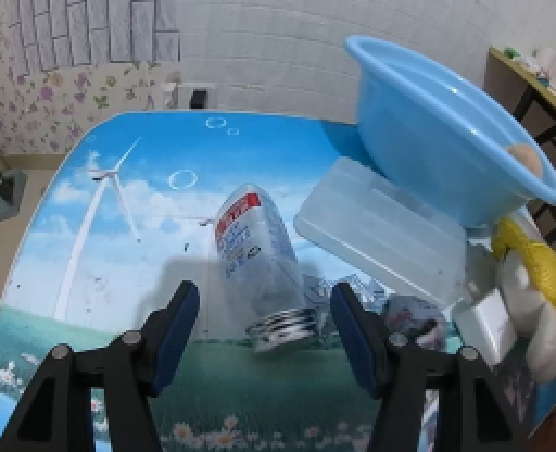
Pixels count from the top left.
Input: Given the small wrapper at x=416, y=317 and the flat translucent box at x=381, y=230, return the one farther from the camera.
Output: The flat translucent box
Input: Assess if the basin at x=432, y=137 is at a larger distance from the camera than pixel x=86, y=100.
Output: No
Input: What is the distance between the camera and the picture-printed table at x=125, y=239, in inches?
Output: 5.6in
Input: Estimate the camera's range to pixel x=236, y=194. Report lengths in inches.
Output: 5.2in
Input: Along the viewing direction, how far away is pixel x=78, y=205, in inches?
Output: 5.9in
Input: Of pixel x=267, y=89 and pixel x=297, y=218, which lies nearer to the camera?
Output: Pixel x=297, y=218
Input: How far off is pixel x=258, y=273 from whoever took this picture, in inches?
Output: 4.4in
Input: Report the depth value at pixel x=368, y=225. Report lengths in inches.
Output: 5.6in
